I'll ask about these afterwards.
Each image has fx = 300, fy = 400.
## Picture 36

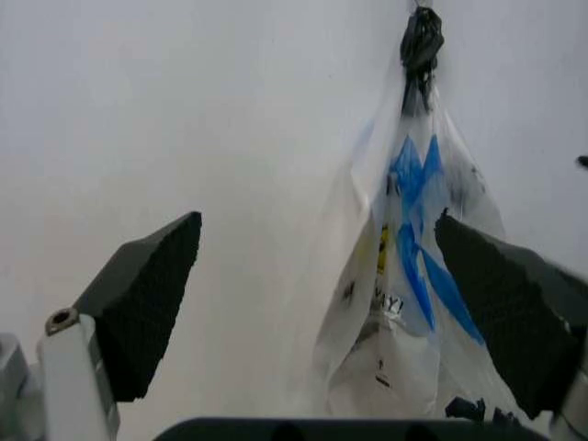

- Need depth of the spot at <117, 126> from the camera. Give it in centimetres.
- 41.5 cm
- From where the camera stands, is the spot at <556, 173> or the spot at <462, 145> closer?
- the spot at <462, 145>
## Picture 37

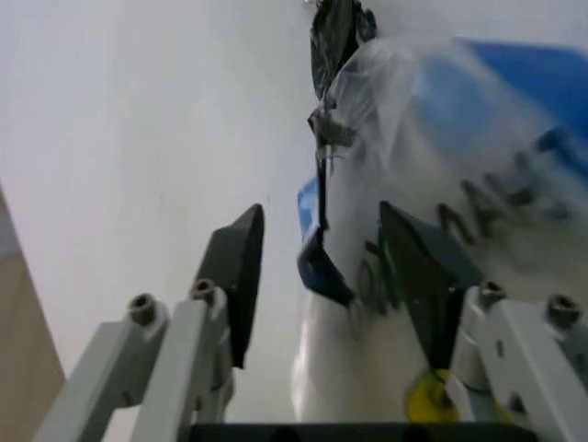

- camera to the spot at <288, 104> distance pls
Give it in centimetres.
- 28.1 cm
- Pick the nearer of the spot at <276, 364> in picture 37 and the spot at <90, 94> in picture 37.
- the spot at <276, 364> in picture 37
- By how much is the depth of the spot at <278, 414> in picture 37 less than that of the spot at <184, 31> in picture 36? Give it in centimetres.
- 6.4 cm
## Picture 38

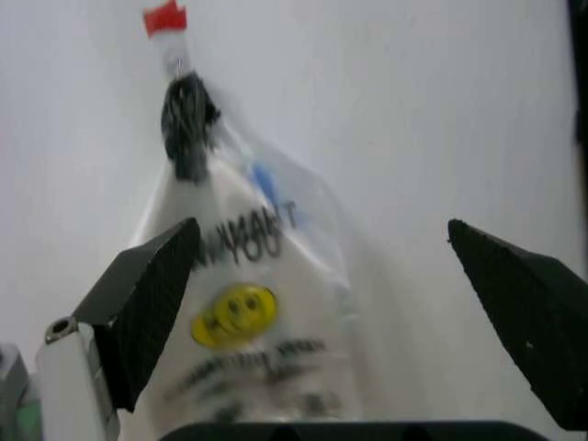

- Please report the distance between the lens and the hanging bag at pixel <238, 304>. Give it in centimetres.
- 42.6 cm
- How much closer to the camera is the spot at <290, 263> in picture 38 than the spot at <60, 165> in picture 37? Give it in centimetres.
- 13.1 cm
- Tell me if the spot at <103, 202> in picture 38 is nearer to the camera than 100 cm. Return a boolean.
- true
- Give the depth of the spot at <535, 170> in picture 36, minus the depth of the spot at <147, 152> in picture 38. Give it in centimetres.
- 6.9 cm
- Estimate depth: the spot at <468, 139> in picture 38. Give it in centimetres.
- 40.5 cm
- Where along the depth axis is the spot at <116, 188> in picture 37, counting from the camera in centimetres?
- 44.1 cm
